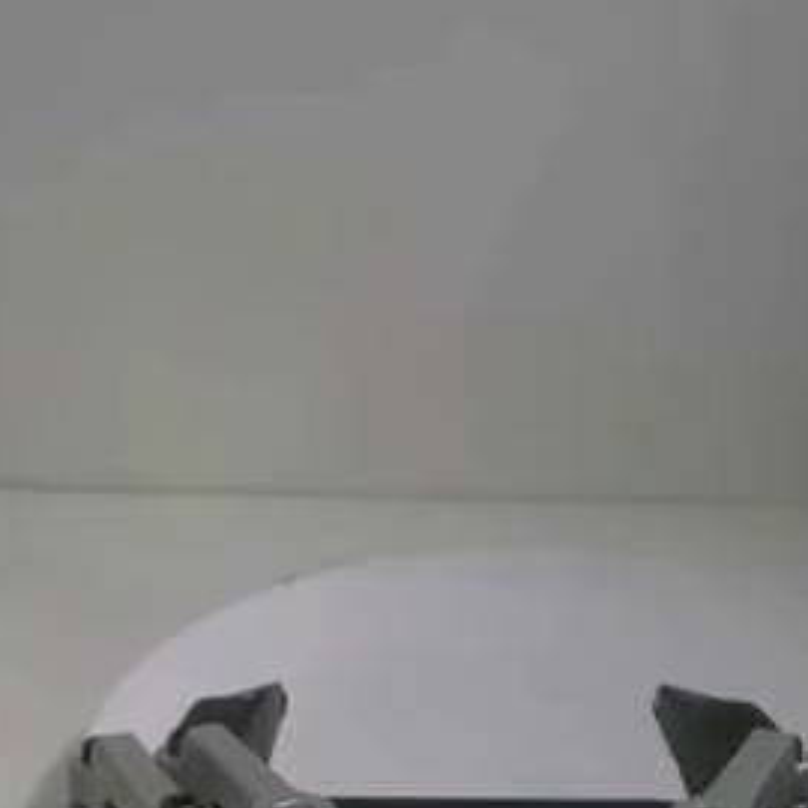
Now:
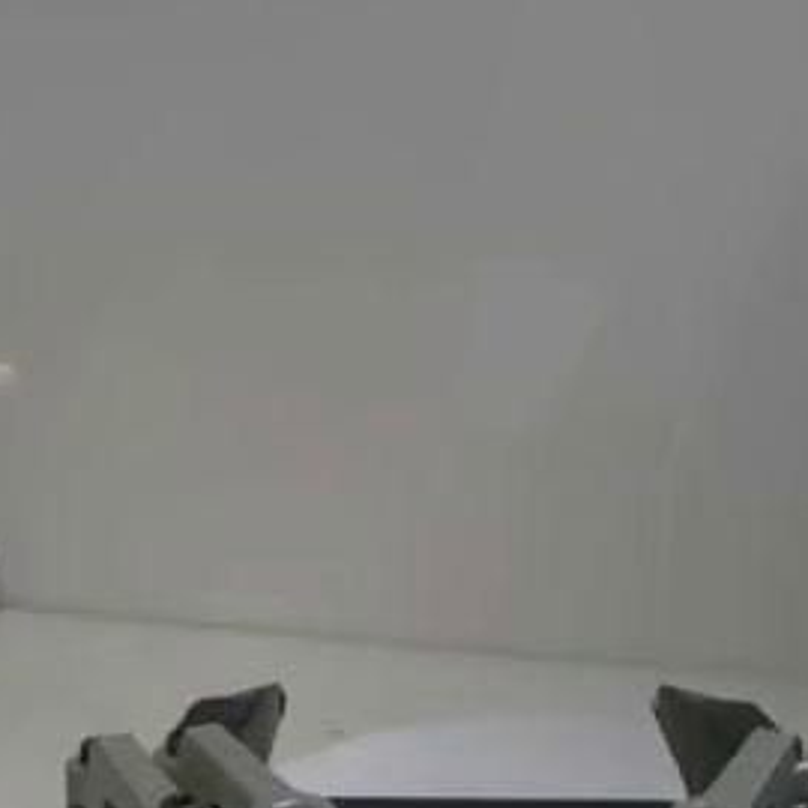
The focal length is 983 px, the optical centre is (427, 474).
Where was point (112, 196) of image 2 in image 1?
[14, 44]
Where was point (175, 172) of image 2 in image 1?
[78, 13]
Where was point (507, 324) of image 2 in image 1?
[441, 159]
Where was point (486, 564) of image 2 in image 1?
[435, 410]
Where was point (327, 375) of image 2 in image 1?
[259, 225]
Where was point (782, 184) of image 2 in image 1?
out of view
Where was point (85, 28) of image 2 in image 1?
out of view
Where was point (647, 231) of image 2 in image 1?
[582, 49]
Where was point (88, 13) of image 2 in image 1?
out of view
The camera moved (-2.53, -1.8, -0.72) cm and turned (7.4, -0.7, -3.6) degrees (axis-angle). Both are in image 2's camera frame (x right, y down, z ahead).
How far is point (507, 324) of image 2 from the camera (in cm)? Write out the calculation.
Same point in image 1: (441, 159)
Lens distortion: small
With the camera's turn undone = (441, 159) rotated by (-7.4, 0.7, 3.6) degrees = (468, 296)
Disparity in x = 468 - 507 = -39 px
Pixels from centre = 468 - 427 = 41 px
Depth = (focal length · move right - pixels from centre · move ahead) / disparity = (983 · (-2.53) - 41 · (-0.72)) / (-39) = (-2486.99 - (-29.52)) / (-39) = -2457.47 / (-39) = 63.0 cm
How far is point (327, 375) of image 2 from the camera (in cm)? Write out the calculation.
Same point in image 1: (259, 225)
Lens distortion: small
With the camera's turn undone = (259, 225) rotated by (-7.4, 0.7, 3.6) degrees = (287, 347)
Disparity in x = 287 - 327 = -40 px
Pixels from centre = 287 - 427 = -140 px
Depth = (focal length · move right - pixels from centre · move ahead) / disparity = (983 · (-2.53) - (-140) · (-0.72)) / (-40) = (-2486.99 - 100.8) / (-40) = -2587.79 / (-40) = 64.7 cm
